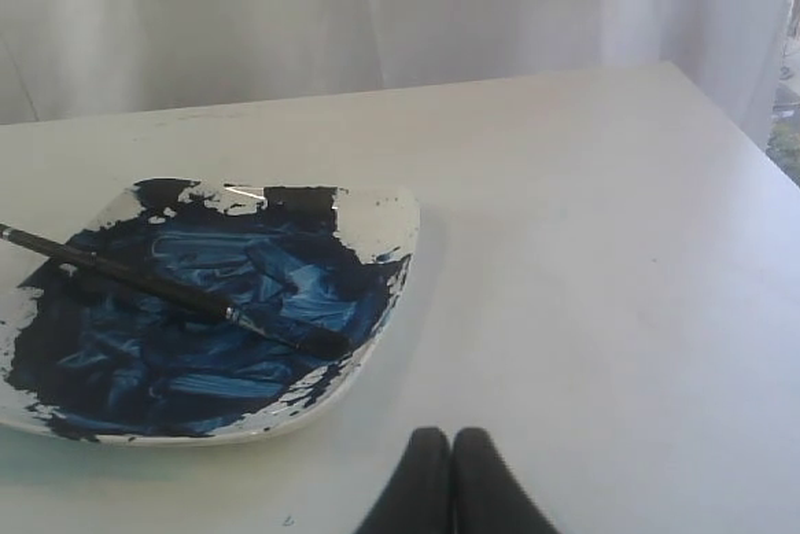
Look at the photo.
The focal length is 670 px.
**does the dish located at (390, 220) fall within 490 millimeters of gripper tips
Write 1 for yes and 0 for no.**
1

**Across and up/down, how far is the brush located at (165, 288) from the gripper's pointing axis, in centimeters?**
The gripper should go 16.1 centimeters left and 6.2 centimeters down.

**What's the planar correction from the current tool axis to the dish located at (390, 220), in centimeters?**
In the end effector's frame, pointing the fingers straight at the dish located at (390, 220) calls for a shift of 3.0 centimeters left and 3.5 centimeters down.

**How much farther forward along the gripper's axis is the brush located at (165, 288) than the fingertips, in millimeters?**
Around 283 millimeters forward.

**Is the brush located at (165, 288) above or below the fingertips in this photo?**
In the photo, the brush located at (165, 288) is above the fingertips.

